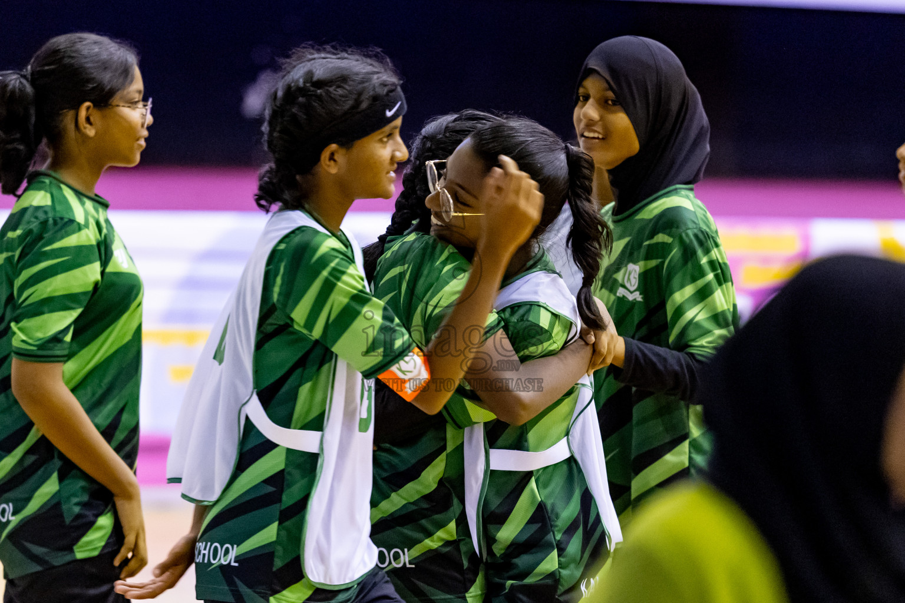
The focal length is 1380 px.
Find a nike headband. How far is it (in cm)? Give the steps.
Position in the image: (366, 119)
Opposite edges: (319, 145), (405, 99)
Size in pixels = √((405 - 319)² + (145 - 99)²) = 98 px
Actual size ≈ 14.5 cm
Distance = focal length × actual size / size in pixels = 1380 × 14.5 / 98 = 204.2 cm
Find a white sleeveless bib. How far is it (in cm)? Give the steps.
Position in the image: (240, 400)
Opposite edges: (229, 300), (343, 585)
Size in pixels = √((343 - 229)² + (585 - 300)²) = 307 px
Actual size ≈ 44.2 cm
Distance = focal length × actual size / size in pixels = 1380 × 44.2 / 307 = 198.7 cm
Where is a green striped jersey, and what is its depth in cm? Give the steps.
Position in the image: (670, 315)
Opposite edges: (626, 519), (678, 185)
Size in pixels = √((678 - 626)² + (519 - 185)²) = 338 px
Actual size ≈ 61.1 cm
Distance = focal length × actual size / size in pixels = 1380 × 61.1 / 338 = 249.5 cm
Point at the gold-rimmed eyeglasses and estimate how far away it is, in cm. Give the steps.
Position in the image: (438, 188)
Opposite edges: (432, 160), (448, 221)
Size in pixels = √((448 - 432)² + (221 - 160)²) = 63 px
Actual size ≈ 10.2 cm
Distance = focal length × actual size / size in pixels = 1380 × 10.2 / 63 = 223.4 cm
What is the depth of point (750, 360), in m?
1.448
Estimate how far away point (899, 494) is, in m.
1.424
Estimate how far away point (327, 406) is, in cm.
196.8
